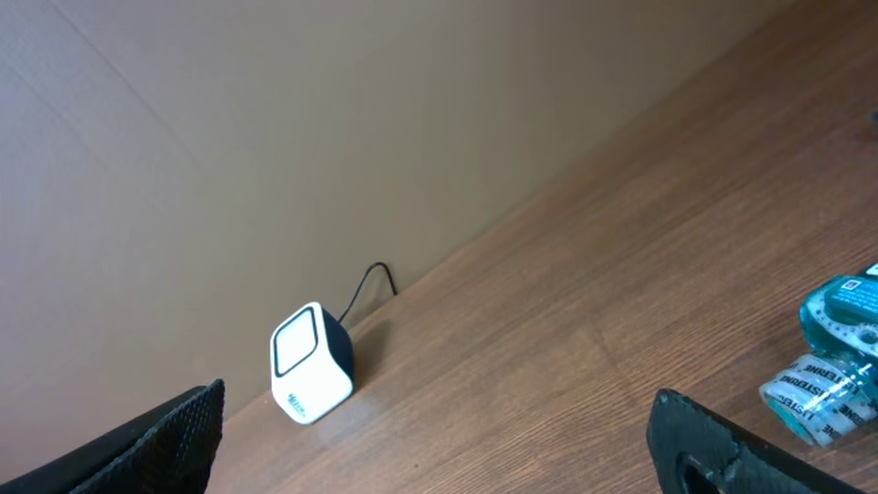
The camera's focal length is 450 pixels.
Q: To get my fingers lined up with the blue bottle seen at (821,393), which way and how far do I move sideways in centimetres?
A: right 16.1
Q: Determine the axial distance between the fingertips and the blue bottle. Answer in centimetres. Just the number.
A: 7.2
